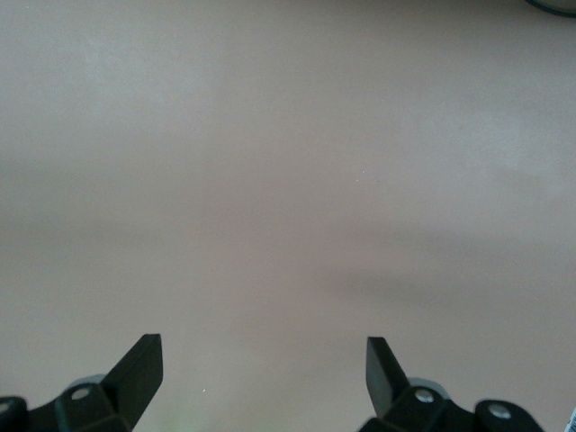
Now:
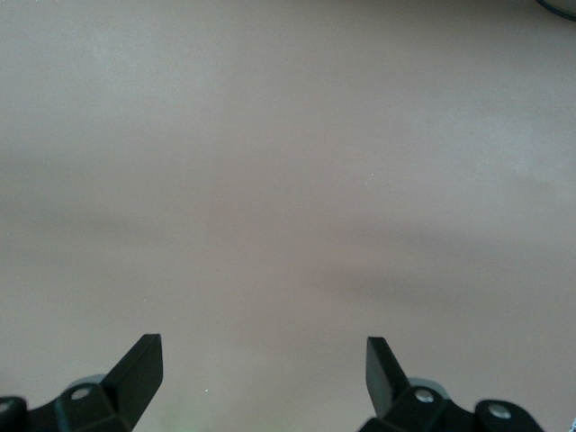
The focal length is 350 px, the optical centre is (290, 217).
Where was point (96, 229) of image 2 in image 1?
[91, 232]
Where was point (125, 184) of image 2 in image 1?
[119, 186]
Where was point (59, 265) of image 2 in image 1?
[55, 267]
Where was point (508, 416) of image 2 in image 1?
on the gripper
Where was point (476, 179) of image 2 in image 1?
[466, 174]
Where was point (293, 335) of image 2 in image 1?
[289, 333]
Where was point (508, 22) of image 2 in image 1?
[493, 18]
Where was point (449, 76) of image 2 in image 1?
[437, 72]
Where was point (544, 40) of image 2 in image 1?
[529, 35]
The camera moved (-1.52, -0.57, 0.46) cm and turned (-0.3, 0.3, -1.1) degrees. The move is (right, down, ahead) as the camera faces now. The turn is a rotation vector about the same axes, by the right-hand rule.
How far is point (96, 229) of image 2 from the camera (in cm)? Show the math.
In image 1: (91, 232)
Lens distortion: small
With the camera's turn undone = (91, 232) rotated by (0.3, -0.3, 1.1) degrees = (88, 226)
Shift in x = 88 − 96 = -8 px, too small to triangulate
Depth ≈ 57.4 cm
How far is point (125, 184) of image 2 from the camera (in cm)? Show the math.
In image 1: (119, 186)
Lens distortion: small
With the camera's turn undone = (119, 186) rotated by (0.3, -0.3, 1.1) degrees = (117, 181)
Shift in x = 117 − 125 = -8 px, too small to triangulate
Depth ≈ 55.7 cm
